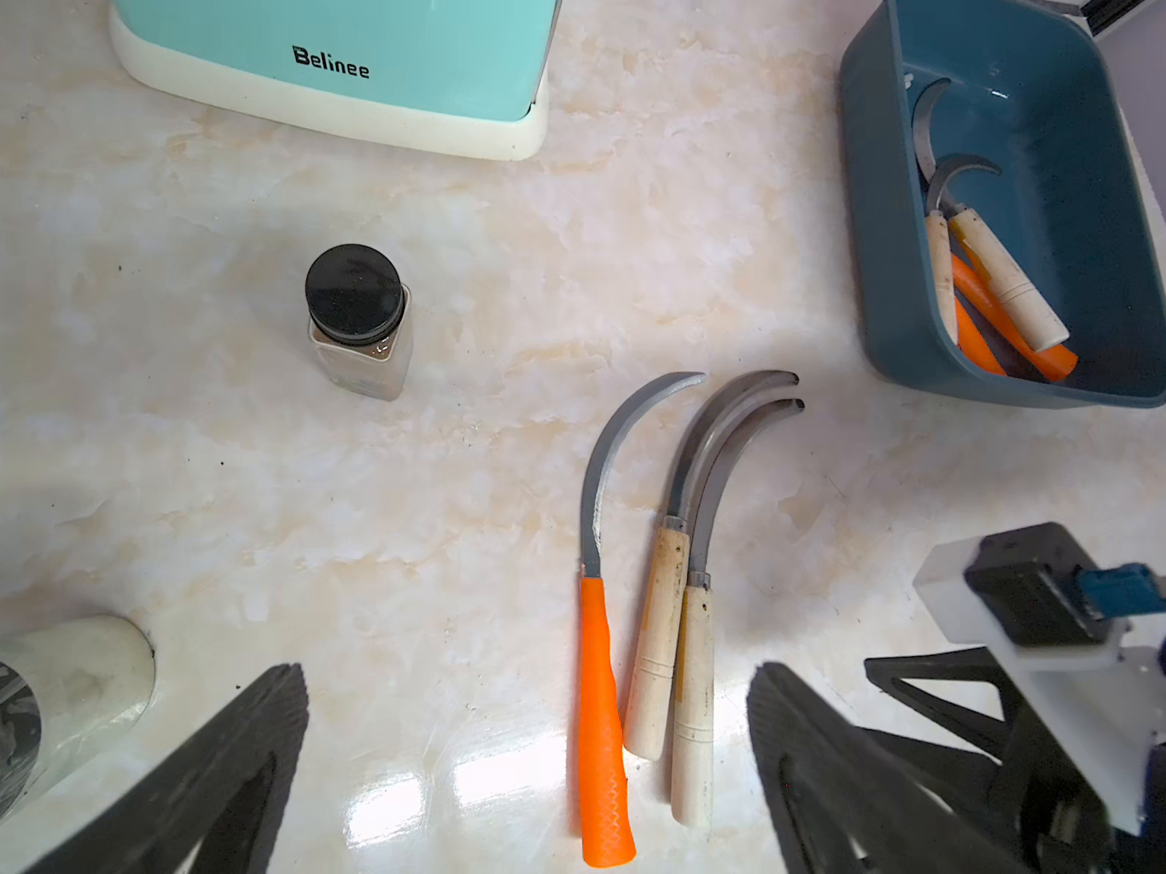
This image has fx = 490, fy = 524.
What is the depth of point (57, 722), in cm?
18.5
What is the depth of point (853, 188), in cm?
41.8
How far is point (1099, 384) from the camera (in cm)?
41.4
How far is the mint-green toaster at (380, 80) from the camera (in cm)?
30.5
